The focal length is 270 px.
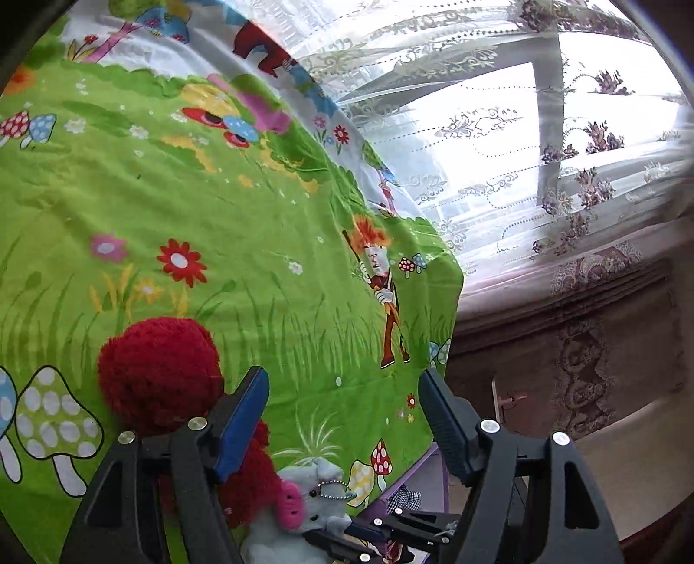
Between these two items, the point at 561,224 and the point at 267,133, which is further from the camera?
the point at 561,224

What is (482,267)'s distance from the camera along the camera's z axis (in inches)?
45.65

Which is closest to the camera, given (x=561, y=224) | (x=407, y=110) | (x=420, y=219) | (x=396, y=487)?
(x=396, y=487)

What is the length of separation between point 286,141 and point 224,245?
21.6 cm

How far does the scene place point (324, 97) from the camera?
1.280ft

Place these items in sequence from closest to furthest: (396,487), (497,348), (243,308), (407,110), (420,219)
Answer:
(243,308)
(396,487)
(407,110)
(420,219)
(497,348)

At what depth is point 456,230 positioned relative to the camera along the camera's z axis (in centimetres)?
80.7

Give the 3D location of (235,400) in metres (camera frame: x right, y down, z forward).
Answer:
(-0.038, 0.036, 0.086)

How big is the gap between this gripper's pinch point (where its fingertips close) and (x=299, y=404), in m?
0.11

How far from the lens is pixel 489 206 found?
2.445ft

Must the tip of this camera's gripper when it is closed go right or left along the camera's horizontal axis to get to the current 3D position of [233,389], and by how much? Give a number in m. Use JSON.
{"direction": "left", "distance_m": 0.077}

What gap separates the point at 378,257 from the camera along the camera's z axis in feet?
1.51

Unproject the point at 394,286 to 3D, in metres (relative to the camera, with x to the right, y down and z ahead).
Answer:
(0.094, -0.024, 0.472)

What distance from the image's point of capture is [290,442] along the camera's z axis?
19.6 centimetres

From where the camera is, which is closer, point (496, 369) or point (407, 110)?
point (407, 110)

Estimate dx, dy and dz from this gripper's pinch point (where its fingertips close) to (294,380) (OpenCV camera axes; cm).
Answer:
(-4.1, 3.6, 9.3)

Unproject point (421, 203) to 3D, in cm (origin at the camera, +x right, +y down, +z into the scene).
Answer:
(22.8, -27.8, 71.2)

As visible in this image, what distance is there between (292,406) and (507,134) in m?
0.70

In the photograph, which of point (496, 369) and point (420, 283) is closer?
point (420, 283)

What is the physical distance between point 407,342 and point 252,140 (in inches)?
16.05

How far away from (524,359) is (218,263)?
1962 mm

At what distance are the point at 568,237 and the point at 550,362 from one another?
978 millimetres

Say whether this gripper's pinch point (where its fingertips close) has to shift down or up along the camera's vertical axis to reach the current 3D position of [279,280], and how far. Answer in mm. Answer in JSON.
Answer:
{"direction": "up", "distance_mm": 53}

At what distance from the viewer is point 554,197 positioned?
63.5cm

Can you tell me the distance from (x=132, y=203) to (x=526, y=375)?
6.870ft

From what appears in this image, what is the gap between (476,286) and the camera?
117.3 centimetres

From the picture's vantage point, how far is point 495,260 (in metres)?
1.08
